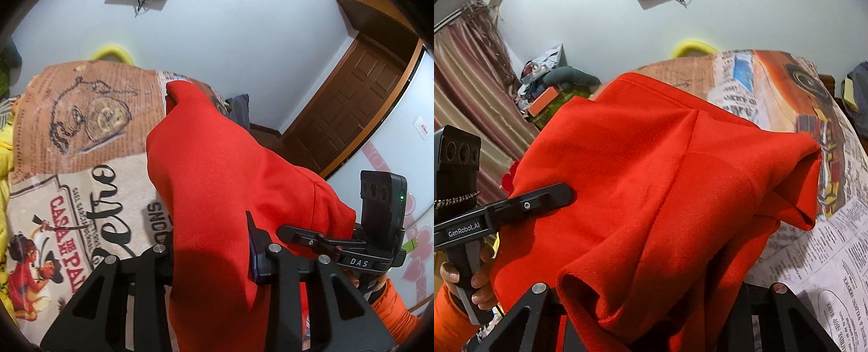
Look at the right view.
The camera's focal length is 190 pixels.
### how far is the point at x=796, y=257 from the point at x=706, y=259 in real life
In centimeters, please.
about 16.9 centimeters

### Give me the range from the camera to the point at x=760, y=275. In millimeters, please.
about 157 millimeters

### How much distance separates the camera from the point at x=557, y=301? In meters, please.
about 0.062 meters

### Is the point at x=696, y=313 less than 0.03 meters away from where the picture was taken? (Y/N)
N

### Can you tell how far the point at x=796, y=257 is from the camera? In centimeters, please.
about 14.9 centimeters

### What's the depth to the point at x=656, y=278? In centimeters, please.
about 6.1 centimeters

